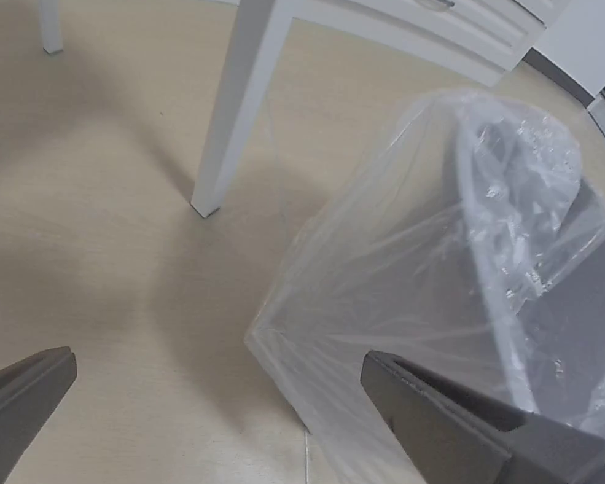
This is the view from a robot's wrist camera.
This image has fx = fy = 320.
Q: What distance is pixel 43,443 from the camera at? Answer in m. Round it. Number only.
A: 0.18
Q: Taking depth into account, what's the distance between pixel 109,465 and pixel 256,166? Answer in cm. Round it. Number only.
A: 36
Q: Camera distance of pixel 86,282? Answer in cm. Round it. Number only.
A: 25
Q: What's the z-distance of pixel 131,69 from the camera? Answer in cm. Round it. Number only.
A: 38
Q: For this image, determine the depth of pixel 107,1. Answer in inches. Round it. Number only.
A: 17
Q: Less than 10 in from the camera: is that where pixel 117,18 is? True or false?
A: False
